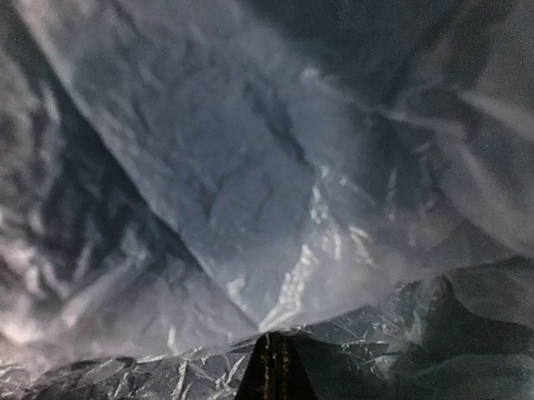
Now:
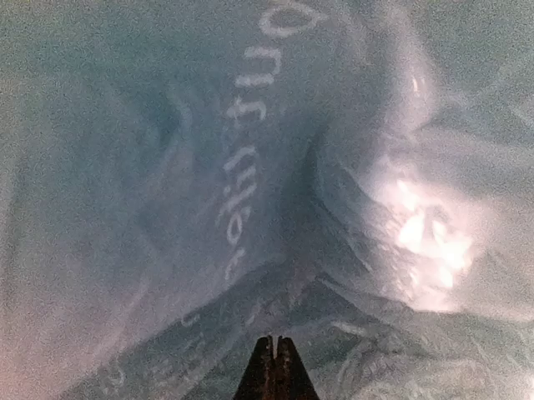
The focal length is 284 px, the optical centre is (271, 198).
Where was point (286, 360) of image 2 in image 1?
on the gripper
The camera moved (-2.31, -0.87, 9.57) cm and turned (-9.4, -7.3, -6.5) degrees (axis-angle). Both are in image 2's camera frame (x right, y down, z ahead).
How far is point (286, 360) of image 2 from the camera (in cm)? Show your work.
In image 1: it moves with the camera, so can't triangulate
Depth ≈ 7.5 cm
